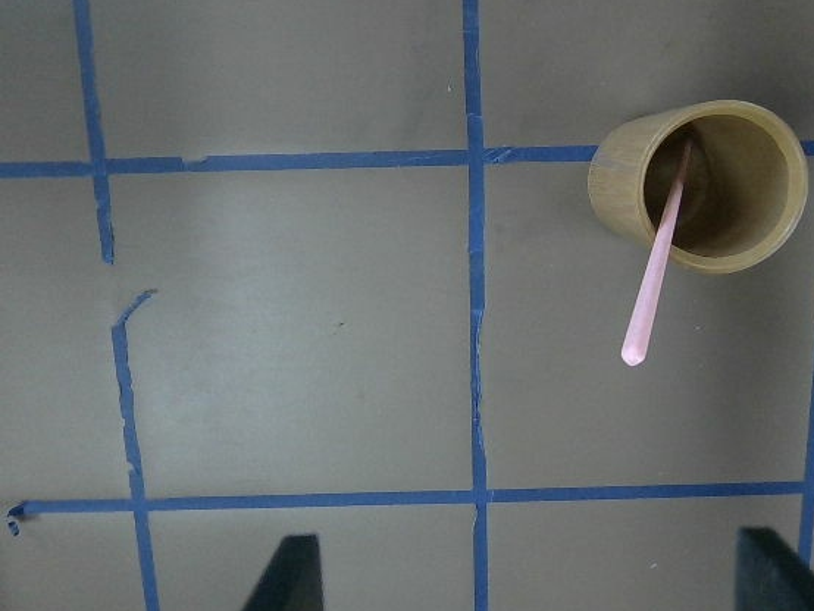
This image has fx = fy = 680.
Point to a chopstick, then give the depth in inches. If it isn't there, say "N/A". -> (654, 262), 12.0 inches
